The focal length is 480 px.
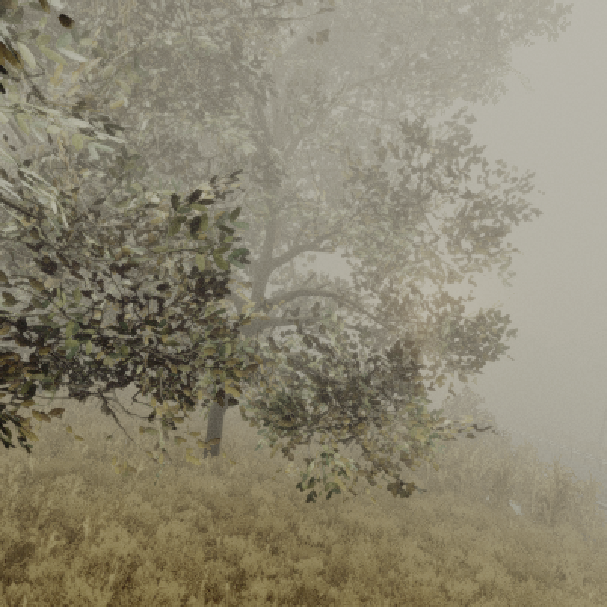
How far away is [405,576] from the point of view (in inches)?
309

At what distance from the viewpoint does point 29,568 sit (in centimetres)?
581

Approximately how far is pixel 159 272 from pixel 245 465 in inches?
313

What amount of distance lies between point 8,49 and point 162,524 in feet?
24.8

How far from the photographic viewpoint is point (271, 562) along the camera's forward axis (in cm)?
681

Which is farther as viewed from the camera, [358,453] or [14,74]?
[358,453]

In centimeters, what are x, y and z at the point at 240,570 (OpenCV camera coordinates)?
(-93, 407, 711)

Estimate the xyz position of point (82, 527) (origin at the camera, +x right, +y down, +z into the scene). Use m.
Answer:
(-3.22, 3.33, 7.15)

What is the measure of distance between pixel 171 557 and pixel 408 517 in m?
5.92

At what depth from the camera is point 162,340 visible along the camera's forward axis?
545 centimetres

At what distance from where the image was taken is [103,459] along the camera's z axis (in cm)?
1177

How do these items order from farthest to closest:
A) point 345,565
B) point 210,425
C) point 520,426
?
point 520,426
point 210,425
point 345,565

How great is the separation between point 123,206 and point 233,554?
5285mm

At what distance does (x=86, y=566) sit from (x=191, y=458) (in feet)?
6.01

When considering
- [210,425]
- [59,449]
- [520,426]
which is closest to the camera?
[59,449]

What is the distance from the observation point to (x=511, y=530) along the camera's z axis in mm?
10389

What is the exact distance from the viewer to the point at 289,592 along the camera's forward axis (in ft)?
22.2

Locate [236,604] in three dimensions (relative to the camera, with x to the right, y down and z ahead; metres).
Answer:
(-0.91, 4.17, 6.42)

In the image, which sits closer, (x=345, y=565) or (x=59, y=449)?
(x=345, y=565)

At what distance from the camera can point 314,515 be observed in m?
9.80

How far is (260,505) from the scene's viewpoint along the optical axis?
9.31 metres

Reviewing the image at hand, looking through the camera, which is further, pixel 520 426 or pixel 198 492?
pixel 520 426

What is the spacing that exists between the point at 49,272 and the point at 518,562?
9.43 meters
